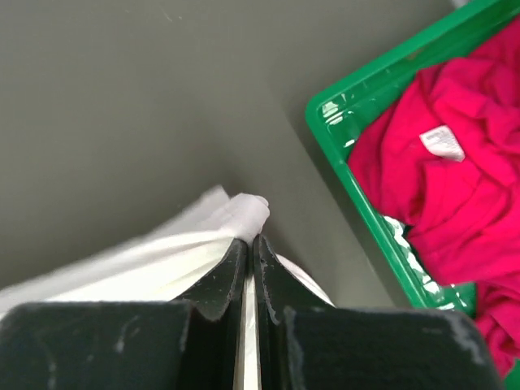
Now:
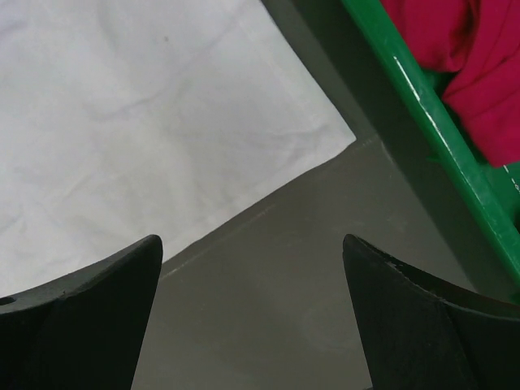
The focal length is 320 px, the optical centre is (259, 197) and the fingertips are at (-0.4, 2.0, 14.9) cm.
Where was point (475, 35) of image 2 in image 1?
[426, 203]
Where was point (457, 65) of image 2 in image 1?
[414, 221]
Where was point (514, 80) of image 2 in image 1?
[451, 233]
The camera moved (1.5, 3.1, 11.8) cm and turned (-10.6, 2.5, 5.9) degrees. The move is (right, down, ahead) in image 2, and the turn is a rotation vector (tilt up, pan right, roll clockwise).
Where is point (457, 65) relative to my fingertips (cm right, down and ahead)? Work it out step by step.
In image 1: (414, 221)
Lens distortion: small
With the camera's turn undone = (414, 221) rotated by (10.6, -2.5, -5.9) degrees = (397, 147)
Parallax in y = 147 − 65 = 82 px
Pixels from centre = 147 − 197 = -50 px
Depth = (focal length × move down − pixels from centre × move ahead) ÷ parallax = (320 × 3.1 − (-50) × 11.8) ÷ 82 = (992 − (-590)) ÷ 82 = 1582 ÷ 82 = 19.3 cm
Right of the camera ≈ 12.1 cm
Down from the camera ≈ -8.1 cm
From the fingertips = (right, down, depth) − fingertips = (12.1, -8.1, 19.3) − (-0.4, 2.0, 14.9) = (12.5, -10.1, 4.4) cm
Between the fingers? no
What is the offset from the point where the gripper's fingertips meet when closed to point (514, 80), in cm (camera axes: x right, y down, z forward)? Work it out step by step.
In image 1: (451, 233)
Lens distortion: small
With the camera's turn undone = (451, 233) rotated by (10.6, -2.5, -5.9) degrees = (432, 155)
Parallax in x = 432 − 514 = -82 px
Pixels from centre = 432 − 259 = 173 px
Depth = (focal length × move right − pixels from centre × move ahead) ÷ parallax = (320 × 1.5 − 173 × 11.8) ÷ (-82) = (480 − 2041.4) ÷ (-82) = -1561.4 ÷ (-82) = 19.0 cm
Right of the camera ≈ 15.4 cm
Down from the camera ≈ -7.1 cm
From the fingertips = (right, down, depth) − fingertips = (15.4, -7.1, 19.0) − (-0.4, 2.0, 14.9) = (15.8, -9.1, 4.1) cm
Between the fingers? no
